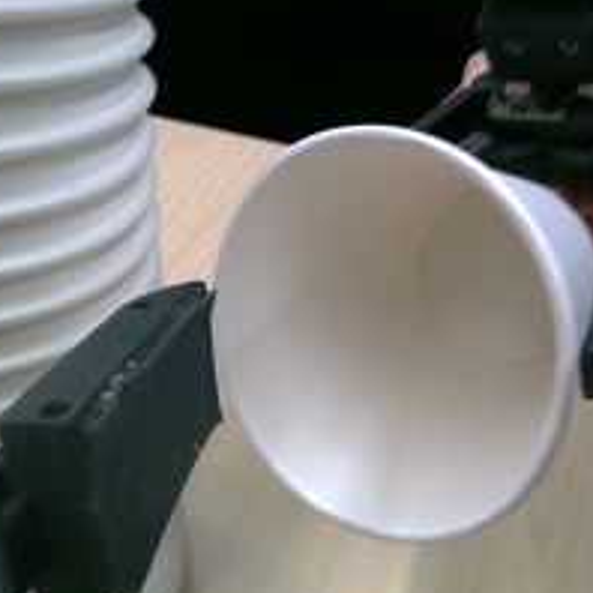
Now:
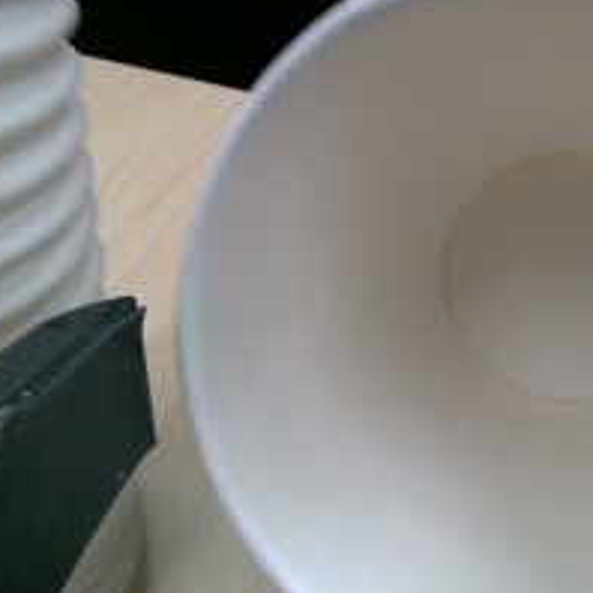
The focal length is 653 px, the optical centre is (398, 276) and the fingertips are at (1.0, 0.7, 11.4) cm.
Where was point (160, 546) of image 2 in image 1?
[201, 567]
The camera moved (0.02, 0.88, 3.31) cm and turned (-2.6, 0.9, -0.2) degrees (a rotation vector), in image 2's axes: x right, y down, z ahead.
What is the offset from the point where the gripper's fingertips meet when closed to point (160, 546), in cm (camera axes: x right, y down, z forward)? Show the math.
Same point in image 1: (201, 567)
Lens distortion: small
Corrected for the turn = (201, 567) rotated by (2.6, -0.9, 0.2) degrees = (193, 533)
Disparity in x = 193 - 160 = 33 px
Pixels from centre = 193 - 398 = -205 px
Depth = (focal length × move right - pixels from centre × move ahead) / disparity = (653 × 0.02 - (-205) × 3.31) / 33 = (13.06 - (-678.55)) / 33 = 691.61 / 33 = 21.0 cm
Right of the camera = (x - centre x) × depth / focal length = (160 - 398) × 21.0 / 653 = -7.7 cm
Down from the camera = (y - centre y) × depth / focal length = (546 - 276) × 21.0 / 653 = 8.7 cm
From the fingertips = (right, down, depth) - fingertips = (-7.7, 8.7, 21.0) - (1.0, 0.7, 11.4) = (-8.7, 8.0, 9.6) cm
Would closing now pinch that exact spot? no
